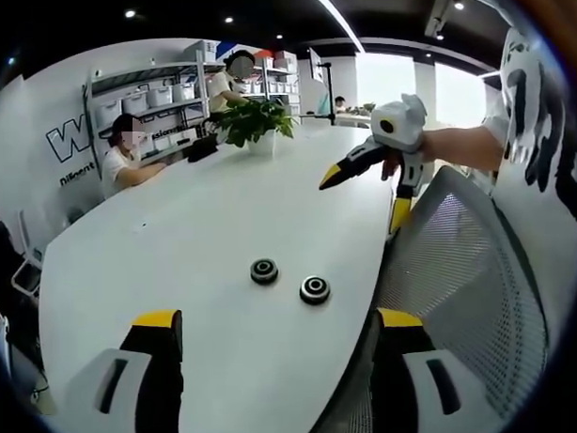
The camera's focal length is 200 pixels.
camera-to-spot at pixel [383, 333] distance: 7.5 cm
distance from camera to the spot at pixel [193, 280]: 30.6 cm
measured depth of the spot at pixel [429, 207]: 27.6 cm
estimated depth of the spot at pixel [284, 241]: 38.2 cm
